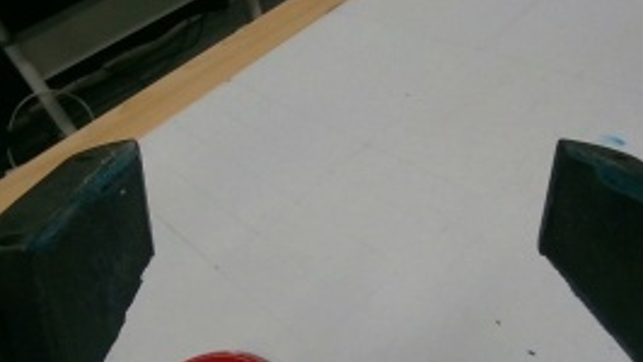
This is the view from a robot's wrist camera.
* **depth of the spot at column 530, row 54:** 35.9 centimetres.
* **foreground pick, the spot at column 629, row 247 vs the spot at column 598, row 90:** The spot at column 629, row 247.
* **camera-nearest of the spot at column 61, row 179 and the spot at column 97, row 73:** The spot at column 61, row 179.
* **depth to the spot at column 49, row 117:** 158.1 centimetres.
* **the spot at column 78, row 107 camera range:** 161.2 centimetres.
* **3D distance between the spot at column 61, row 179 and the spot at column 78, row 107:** 169.3 centimetres.
